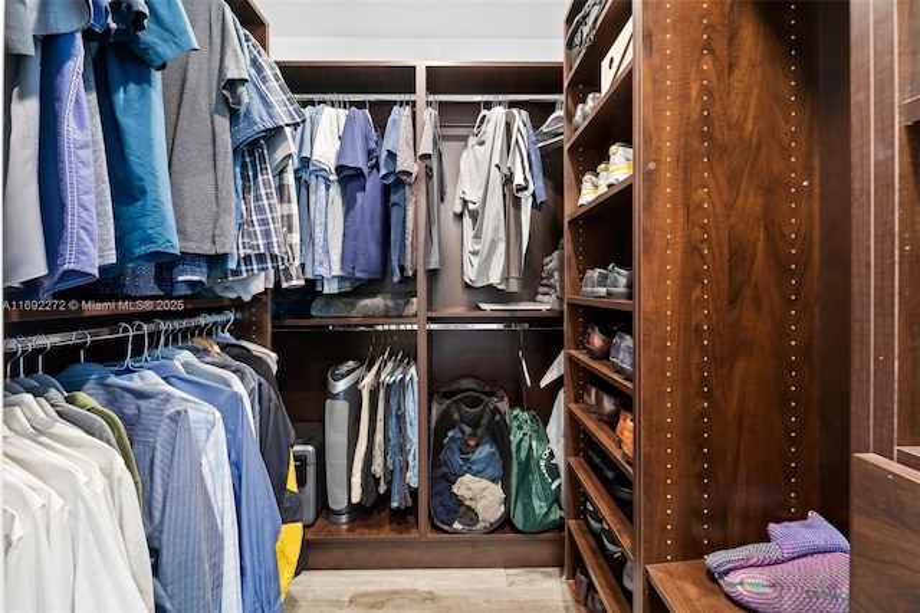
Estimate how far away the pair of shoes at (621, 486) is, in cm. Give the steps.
Endpoints: (621, 473), (621, 501)
Physical span ≈ 8.2 cm
Span in the image = 501 - 473 = 28 px
Focal length ≈ 470 px
Depth = focal length × physical span / span in the image = 470 × 8.2 / 28 = 137.6 cm
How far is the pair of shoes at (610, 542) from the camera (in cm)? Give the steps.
Endpoints: (602, 525), (622, 559)
Physical span ≈ 11.8 cm
Span in the image = √((622 - 602)² + (559 - 525)²) = 39 px
Depth = focal length × physical span / span in the image = 470 × 11.8 / 39 = 142.2 cm
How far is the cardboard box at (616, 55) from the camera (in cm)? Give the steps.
Endpoints: (631, 15), (601, 95)
Physical span ≈ 23.9 cm
Span in the image = √((631 - 601)² + (95 - 15)²) = 85 px
Depth = focal length × physical span / span in the image = 470 × 23.9 / 85 = 132.2 cm
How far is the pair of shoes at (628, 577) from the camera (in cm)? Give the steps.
Endpoints: (628, 561), (628, 591)
Physical span ≈ 8.4 cm
Span in the image = 591 - 561 = 30 px
Depth = focal length × physical span / span in the image = 470 × 8.4 / 30 = 131.6 cm
